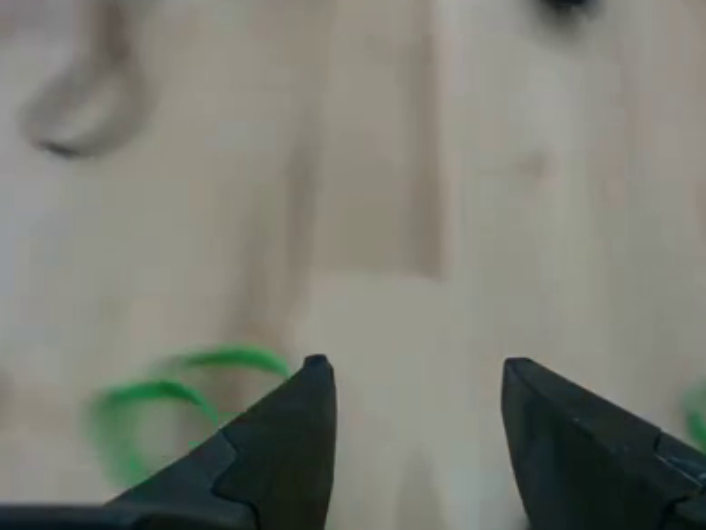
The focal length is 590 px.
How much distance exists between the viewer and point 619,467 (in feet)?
0.212

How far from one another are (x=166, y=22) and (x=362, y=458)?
6.84 inches

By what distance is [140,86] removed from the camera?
210 millimetres

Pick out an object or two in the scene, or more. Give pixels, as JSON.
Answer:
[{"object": "green band", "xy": [166, 407]}]

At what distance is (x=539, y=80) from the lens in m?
0.215

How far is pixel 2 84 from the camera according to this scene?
0.209 meters

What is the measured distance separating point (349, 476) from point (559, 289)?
0.084 m

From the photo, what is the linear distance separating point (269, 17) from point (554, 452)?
0.649 feet

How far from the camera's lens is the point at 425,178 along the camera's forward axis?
0.640ft

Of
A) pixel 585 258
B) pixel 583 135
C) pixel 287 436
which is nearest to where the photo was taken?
pixel 287 436

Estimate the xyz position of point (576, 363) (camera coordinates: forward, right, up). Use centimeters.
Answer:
(16.8, 6.5, -2.9)

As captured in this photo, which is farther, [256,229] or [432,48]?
[432,48]

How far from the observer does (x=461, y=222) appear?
0.618ft

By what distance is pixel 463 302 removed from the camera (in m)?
0.176

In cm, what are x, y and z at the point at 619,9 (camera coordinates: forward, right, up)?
(23.3, 10.7, 10.2)

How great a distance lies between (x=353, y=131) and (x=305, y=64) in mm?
35

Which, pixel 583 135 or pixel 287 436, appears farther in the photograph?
pixel 583 135

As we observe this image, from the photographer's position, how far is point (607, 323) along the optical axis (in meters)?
0.173
